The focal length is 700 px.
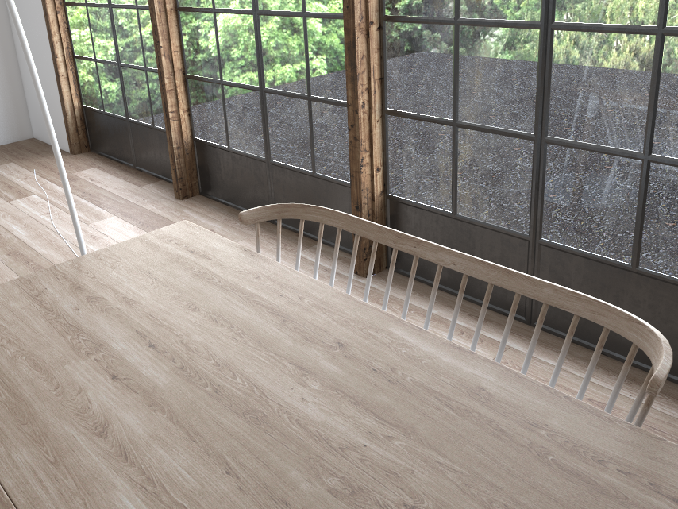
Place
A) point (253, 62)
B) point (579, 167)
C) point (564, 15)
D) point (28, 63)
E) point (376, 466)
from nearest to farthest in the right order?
point (376, 466)
point (28, 63)
point (564, 15)
point (579, 167)
point (253, 62)

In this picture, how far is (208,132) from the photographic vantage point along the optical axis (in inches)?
178

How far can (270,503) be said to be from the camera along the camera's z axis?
4.01ft

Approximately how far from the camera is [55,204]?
483cm

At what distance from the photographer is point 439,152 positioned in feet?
10.4

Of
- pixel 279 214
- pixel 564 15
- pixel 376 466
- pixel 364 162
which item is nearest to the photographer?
pixel 376 466

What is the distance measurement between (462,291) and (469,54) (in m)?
1.33

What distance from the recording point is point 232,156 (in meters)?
4.41

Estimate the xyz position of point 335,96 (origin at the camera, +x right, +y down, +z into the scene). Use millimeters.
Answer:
(-19, -805, 3534)

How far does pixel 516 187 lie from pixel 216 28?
2.14m

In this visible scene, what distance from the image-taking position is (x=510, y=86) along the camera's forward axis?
2.79 m

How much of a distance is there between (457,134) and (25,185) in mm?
3666

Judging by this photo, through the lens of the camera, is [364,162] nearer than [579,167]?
No

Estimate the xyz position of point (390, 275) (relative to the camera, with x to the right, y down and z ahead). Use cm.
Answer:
(15, 6, 211)

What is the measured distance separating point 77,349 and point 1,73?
5.51 m

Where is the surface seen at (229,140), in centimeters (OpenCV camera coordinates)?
(-70, -72, 437)

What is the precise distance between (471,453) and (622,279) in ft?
5.45

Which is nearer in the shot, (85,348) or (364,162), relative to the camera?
(85,348)

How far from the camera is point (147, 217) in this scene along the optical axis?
4507 mm

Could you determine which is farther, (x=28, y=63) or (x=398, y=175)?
(x=398, y=175)

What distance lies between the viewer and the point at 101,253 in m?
2.19

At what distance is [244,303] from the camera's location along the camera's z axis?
6.09 ft

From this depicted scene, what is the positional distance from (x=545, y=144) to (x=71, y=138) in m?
4.47
